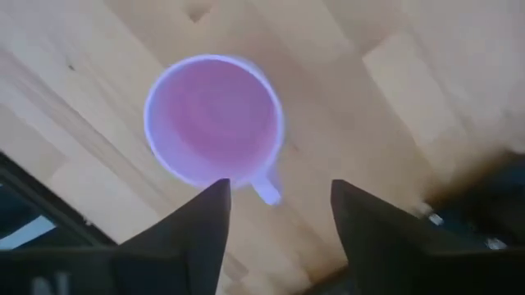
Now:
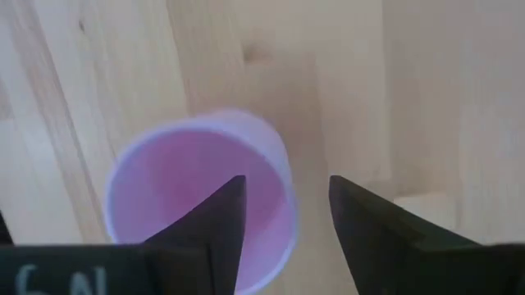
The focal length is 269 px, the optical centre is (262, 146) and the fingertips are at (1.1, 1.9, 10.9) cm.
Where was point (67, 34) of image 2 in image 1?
[63, 76]
